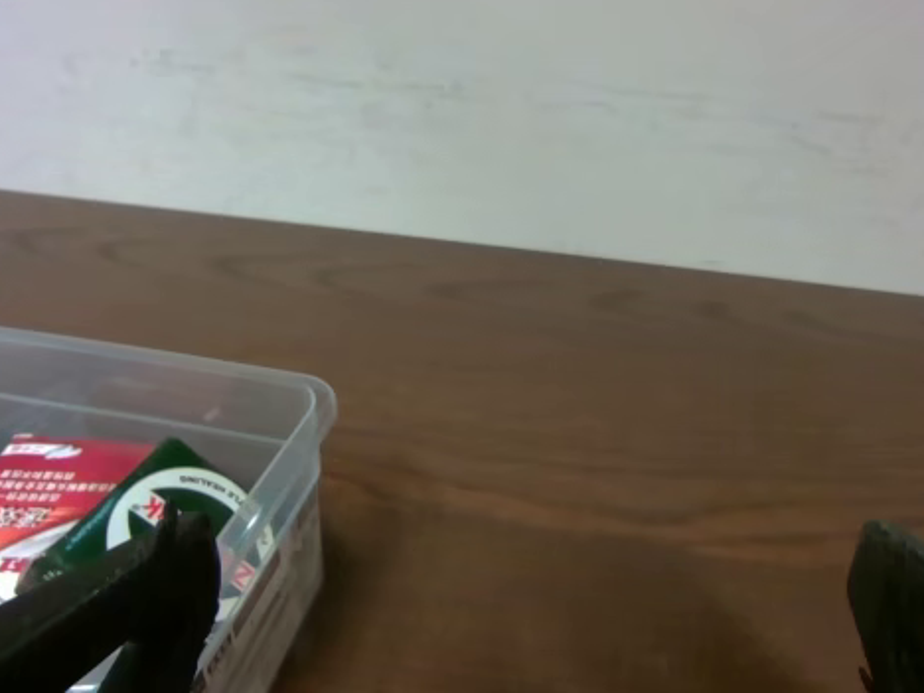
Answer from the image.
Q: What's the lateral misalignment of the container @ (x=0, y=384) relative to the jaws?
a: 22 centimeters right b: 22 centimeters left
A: b
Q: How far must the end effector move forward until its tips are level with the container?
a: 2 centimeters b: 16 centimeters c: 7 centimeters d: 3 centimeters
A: b
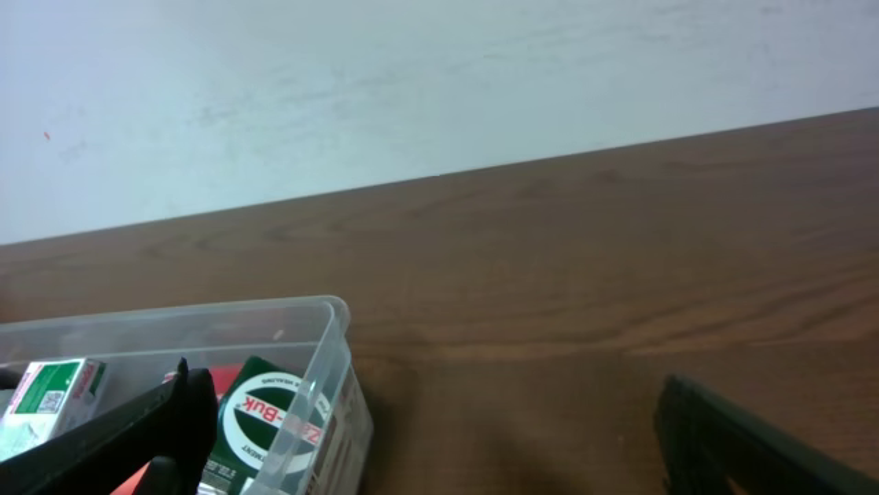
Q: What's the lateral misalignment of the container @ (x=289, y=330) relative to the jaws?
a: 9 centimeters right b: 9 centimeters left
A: b
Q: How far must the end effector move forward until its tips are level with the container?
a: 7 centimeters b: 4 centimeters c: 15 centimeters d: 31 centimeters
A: c
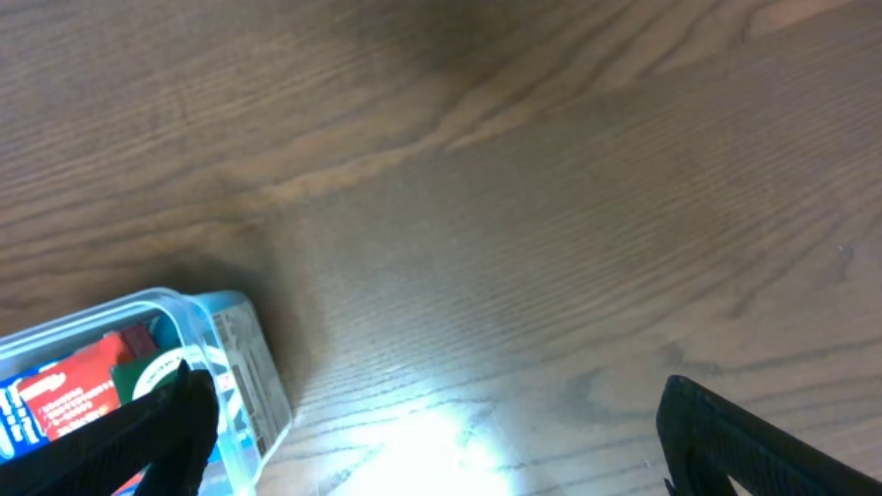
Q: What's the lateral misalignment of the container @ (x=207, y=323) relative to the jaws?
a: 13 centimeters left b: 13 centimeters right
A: a
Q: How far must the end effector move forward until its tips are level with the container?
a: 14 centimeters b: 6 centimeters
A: a
